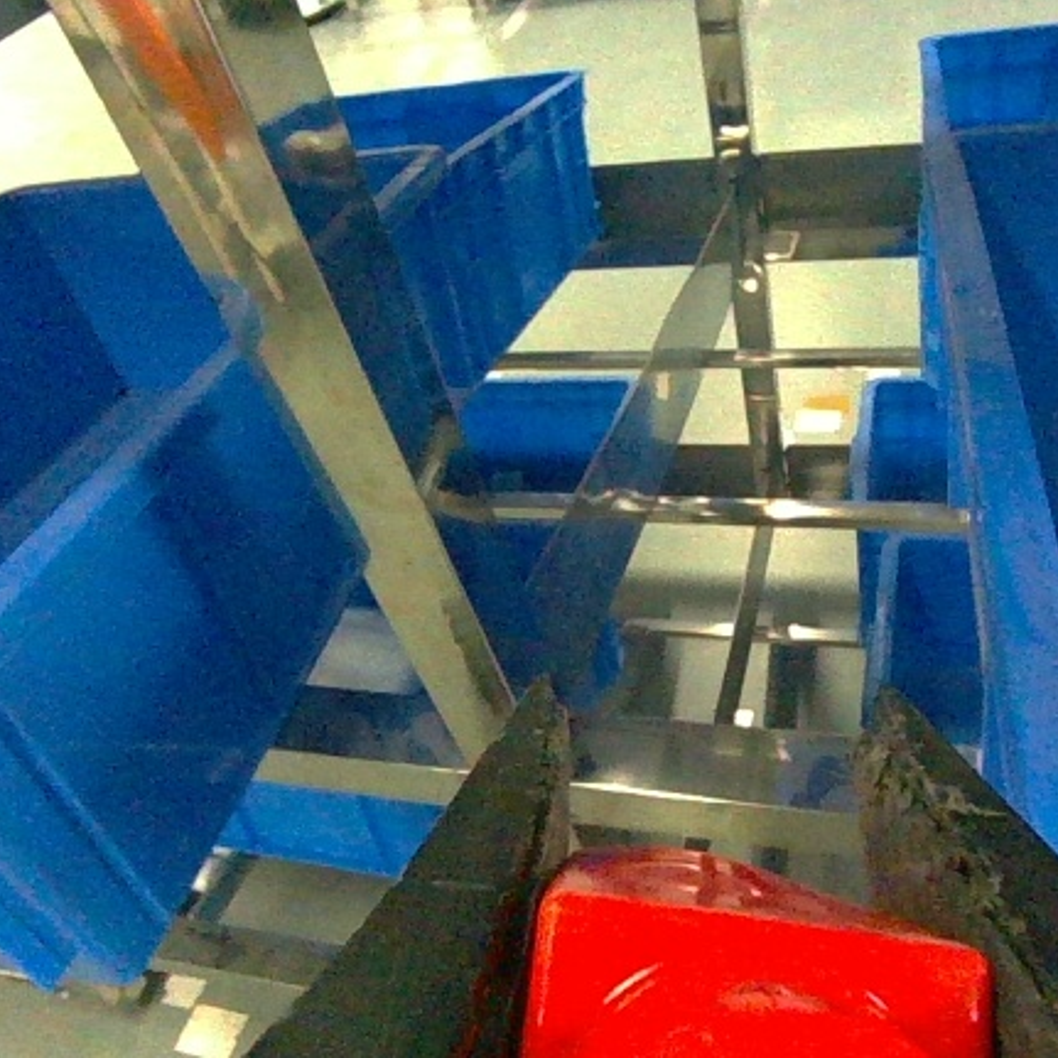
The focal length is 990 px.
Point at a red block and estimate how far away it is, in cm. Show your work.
Pixel: (752, 965)
Edges: (531, 952), (975, 952)
Size in pixels = 975 − 531 = 444 px
Real size ≈ 3.2 cm
Depth = focal length × real size ÷ size in pixels = 990 × 3.2 ÷ 444 = 7.1 cm
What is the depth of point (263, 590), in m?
0.455
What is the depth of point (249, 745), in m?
0.452
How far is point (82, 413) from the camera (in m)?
0.754
